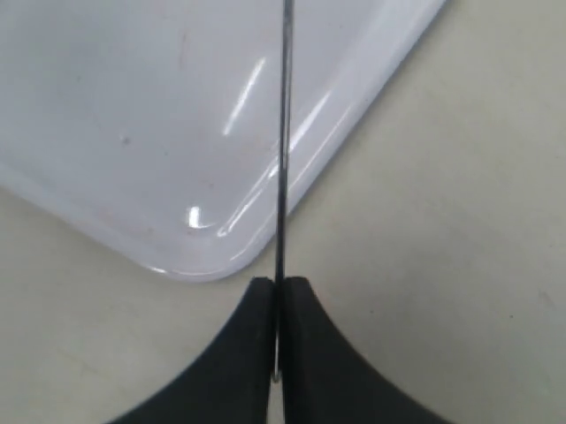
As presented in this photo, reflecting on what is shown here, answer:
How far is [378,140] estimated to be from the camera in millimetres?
200

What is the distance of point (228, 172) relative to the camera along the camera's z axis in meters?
0.182

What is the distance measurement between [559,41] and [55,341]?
266 mm

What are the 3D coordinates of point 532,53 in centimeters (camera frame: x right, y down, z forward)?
(12.0, -6.7, 21.0)

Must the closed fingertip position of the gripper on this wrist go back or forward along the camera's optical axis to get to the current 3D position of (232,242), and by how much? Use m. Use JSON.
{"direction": "forward", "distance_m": 0.065}

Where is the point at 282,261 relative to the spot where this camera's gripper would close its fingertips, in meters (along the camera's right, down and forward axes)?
(0.001, 0.000, 0.080)

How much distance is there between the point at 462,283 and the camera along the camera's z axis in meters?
0.227

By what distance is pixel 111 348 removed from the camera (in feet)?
0.615

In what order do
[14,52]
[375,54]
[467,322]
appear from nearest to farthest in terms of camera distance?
1. [14,52]
2. [375,54]
3. [467,322]

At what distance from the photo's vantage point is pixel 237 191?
0.185 metres

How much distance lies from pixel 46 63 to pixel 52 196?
1.91 inches

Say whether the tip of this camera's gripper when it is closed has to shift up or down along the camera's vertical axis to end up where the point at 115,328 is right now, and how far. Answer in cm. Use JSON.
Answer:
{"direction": "down", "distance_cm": 2.5}

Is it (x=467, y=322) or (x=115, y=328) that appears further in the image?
(x=467, y=322)

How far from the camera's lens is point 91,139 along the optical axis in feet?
0.547

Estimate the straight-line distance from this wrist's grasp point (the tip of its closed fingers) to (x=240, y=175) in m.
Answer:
0.077

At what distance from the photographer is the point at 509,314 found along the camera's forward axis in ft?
0.785

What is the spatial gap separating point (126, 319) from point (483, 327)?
18.3 centimetres

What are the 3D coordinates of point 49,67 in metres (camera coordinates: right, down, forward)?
(-0.083, -0.046, 0.159)

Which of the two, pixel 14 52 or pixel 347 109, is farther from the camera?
pixel 347 109

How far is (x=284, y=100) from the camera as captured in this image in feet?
0.598

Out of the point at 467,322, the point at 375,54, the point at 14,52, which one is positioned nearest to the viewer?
the point at 14,52

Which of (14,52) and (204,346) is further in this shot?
(204,346)

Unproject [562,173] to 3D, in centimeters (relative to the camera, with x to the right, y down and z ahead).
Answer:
(14.6, -1.0, 22.8)

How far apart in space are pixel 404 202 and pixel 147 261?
12.0cm

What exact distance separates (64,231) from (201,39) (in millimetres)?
93

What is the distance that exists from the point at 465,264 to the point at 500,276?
2.4cm

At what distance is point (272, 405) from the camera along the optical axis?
215mm
